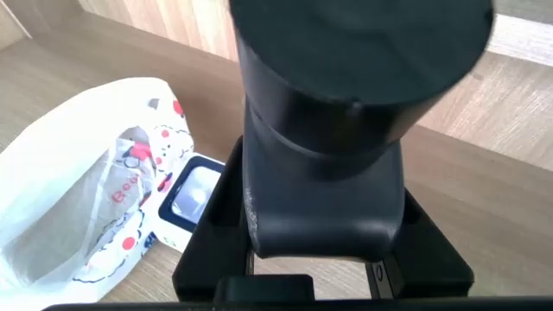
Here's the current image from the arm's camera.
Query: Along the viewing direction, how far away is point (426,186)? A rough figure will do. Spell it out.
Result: forty-two centimetres
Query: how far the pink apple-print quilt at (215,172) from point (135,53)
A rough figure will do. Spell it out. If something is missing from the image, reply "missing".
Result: missing
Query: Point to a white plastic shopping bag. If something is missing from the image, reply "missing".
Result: (78,199)
